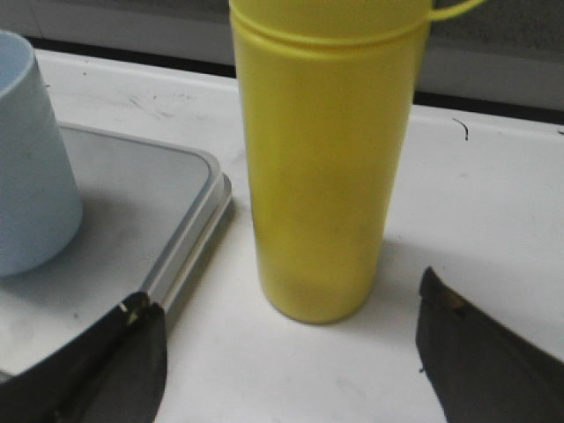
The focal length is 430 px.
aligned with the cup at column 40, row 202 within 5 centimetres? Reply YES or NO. NO
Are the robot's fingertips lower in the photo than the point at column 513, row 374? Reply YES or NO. NO
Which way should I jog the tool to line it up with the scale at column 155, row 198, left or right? Left
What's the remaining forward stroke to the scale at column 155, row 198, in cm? 12.0 centimetres
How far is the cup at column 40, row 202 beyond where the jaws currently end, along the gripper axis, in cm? 6.9 centimetres
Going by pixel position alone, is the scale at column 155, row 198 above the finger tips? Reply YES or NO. YES
